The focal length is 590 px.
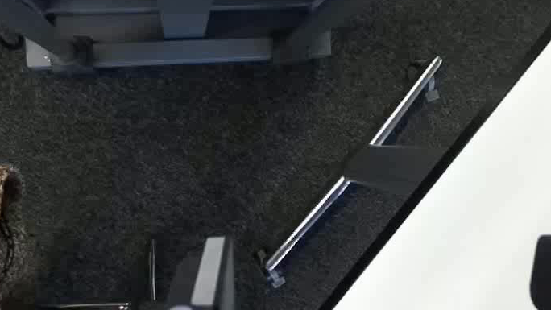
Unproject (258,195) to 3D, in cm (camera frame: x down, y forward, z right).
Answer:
(9.3, 134.4, -3.8)

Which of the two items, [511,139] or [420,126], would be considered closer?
[511,139]

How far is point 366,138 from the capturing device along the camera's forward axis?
1.399 metres

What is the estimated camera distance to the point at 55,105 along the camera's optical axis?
1.254 metres

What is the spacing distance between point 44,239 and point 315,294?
61.8 cm

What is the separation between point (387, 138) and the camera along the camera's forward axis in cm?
144.2

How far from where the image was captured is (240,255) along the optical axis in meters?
1.347

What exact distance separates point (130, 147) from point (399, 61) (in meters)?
0.653

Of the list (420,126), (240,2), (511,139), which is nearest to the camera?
(511,139)

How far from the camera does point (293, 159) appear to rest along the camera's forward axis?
135.7cm

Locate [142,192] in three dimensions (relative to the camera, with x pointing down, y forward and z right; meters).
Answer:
(0.082, 1.298, -0.292)

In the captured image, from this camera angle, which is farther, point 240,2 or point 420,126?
point 420,126

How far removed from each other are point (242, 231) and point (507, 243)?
82.9 cm

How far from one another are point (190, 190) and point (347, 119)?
400mm

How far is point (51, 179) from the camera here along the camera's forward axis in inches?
49.58

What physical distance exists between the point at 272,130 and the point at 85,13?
464 millimetres

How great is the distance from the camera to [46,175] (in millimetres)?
1257

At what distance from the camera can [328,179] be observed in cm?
138.4

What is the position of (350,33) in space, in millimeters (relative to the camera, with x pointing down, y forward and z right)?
(-283, 1393, 174)

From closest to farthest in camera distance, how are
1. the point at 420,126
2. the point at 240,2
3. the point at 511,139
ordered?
the point at 511,139 → the point at 240,2 → the point at 420,126

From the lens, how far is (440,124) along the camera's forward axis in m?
1.430

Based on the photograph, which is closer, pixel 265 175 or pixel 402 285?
pixel 402 285

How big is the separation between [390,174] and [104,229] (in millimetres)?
627
